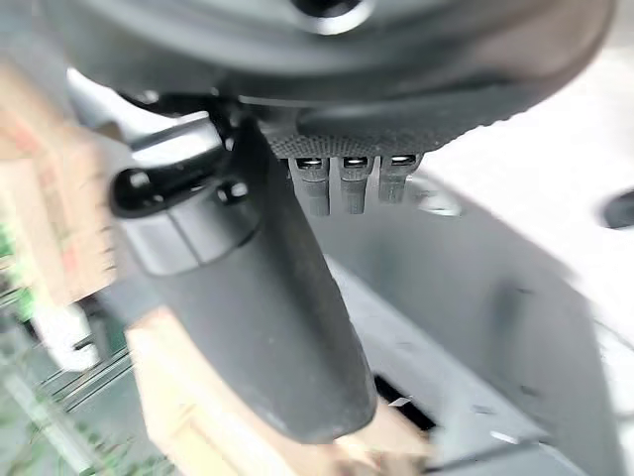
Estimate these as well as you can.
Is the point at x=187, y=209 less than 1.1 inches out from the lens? Nope
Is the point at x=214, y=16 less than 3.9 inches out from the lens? Yep
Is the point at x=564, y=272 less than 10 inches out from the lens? Nope
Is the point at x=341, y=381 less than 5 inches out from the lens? Yep
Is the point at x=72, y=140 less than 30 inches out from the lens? Yep
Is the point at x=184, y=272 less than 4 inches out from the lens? Yep
